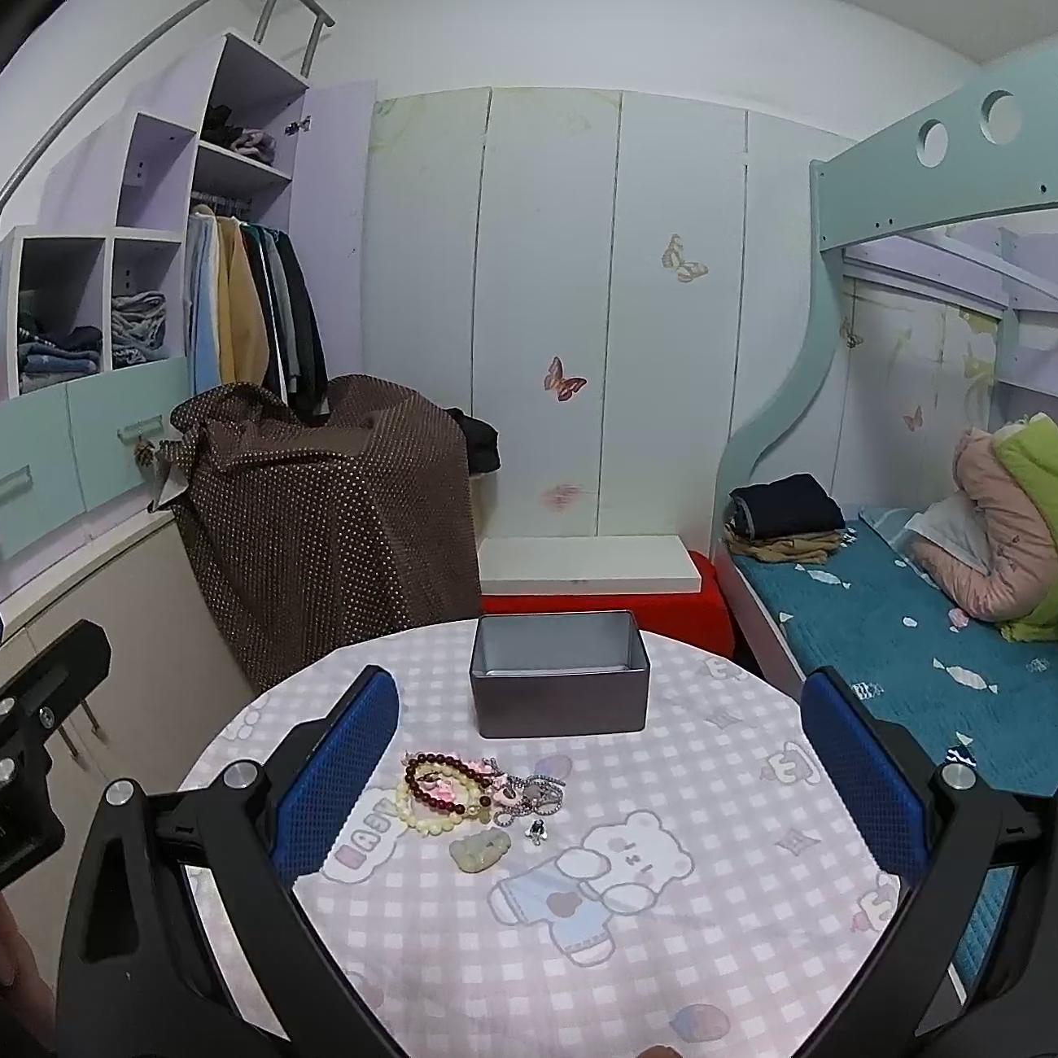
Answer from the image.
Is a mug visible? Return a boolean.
false
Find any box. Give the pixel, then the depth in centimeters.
(559, 688), 38.1 centimetres
